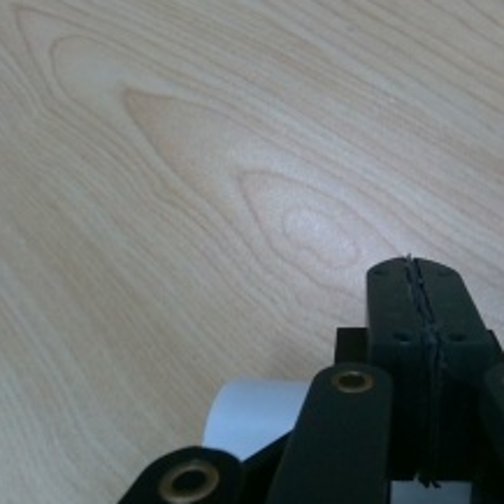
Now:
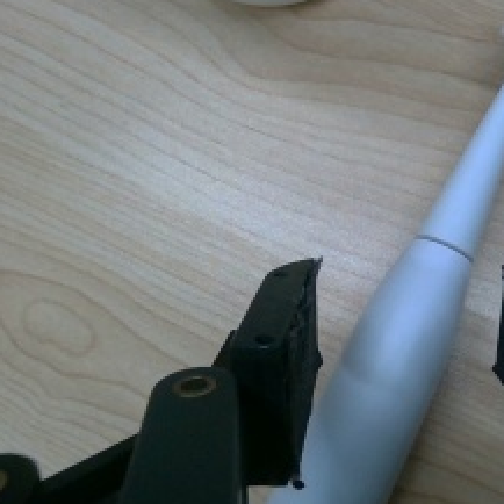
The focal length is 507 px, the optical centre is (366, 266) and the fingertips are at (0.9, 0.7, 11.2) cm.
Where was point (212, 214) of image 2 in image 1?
[503, 152]
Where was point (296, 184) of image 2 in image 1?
out of view
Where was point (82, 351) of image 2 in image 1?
[341, 265]
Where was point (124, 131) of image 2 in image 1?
[413, 59]
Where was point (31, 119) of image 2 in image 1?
[316, 37]
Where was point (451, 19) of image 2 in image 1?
out of view
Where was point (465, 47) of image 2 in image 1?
out of view
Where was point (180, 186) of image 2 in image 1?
[469, 120]
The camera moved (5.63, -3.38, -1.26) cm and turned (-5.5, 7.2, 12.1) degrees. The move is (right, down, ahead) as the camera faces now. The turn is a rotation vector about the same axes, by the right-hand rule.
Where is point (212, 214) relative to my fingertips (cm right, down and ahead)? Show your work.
In image 1: (503, 152)
Lens distortion: small
With the camera's turn undone = (503, 152) rotated by (5.5, -7.2, -12.1) degrees = (408, 83)
Shift in x = 408 − 212 = 196 px
Pixels from centre = 408 − 366 = 42 px
Depth = (focal length × move right − pixels from centre × move ahead) ÷ shift = (507 × 5.63 − 42 × (-1.26)) ÷ 196 = (2854.41 − (-52.92)) ÷ 196 = 2907.33 ÷ 196 = 14.8 cm
Right of the camera = (x − centre x) × depth ÷ focal length = (212 − 366) × 14.8 ÷ 507 = -4.5 cm
Down from the camera = (y − centre y) × depth ÷ focal length = (214 − 266) × 14.8 ÷ 507 = -1.5 cm
Offset = (right, down, depth) − fingertips = (-4.5, -1.5, 14.8) − (0.9, 0.7, 11.2) = (-5.4, -2.2, 3.6) cm
Would closing now pinch that exact spot? no
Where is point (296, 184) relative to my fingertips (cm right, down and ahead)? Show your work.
In image 1: out of view, so can't triangulate
Depth ≈ 14.8 cm
Right of the camera = (x − centre x) × depth ÷ focal length = (296 − 366) × 14.8 ÷ 507 = -2.0 cm
Down from the camera = (y − centre y) × depth ÷ focal length = (184 − 266) × 14.8 ÷ 507 = -2.4 cm
Offset = (right, down, depth) − fingertips = (-2.0, -2.4, 14.8) − (0.9, 0.7, 11.2) = (-2.9, -3.1, 3.6) cm
Would closing now pinch that exact spot? no
